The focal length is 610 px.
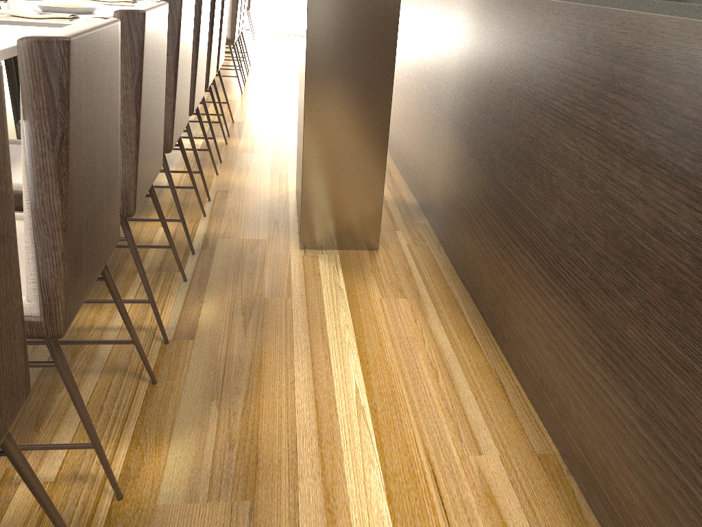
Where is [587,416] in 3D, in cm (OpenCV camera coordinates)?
(51, 39, 132)

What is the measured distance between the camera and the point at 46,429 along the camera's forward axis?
1416 mm

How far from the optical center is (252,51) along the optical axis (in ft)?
24.7

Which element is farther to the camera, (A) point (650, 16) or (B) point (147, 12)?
(B) point (147, 12)

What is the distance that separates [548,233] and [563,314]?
0.21 meters

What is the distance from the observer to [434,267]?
2.32m

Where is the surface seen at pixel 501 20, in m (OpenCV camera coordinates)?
(0.46, -0.67, 1.87)

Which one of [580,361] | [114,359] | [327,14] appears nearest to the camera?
[580,361]

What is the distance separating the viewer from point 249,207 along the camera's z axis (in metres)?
2.77

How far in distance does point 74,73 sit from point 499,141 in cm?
128

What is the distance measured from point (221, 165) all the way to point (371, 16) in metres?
1.50

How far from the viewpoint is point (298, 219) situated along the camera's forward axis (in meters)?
2.56

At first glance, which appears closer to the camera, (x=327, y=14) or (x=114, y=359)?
(x=114, y=359)

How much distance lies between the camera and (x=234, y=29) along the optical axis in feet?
16.1

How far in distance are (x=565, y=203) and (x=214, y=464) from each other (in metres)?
1.00

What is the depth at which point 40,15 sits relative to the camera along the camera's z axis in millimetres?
2393

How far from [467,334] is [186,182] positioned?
1.73 meters

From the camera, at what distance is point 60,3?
9.37 ft

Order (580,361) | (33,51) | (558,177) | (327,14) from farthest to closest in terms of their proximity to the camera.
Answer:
1. (327,14)
2. (558,177)
3. (580,361)
4. (33,51)

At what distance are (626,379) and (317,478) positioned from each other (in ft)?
2.22

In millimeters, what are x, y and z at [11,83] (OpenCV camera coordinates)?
(-1587, -722, 2837)

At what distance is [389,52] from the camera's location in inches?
83.4

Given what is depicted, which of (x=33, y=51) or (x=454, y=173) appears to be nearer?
(x=33, y=51)
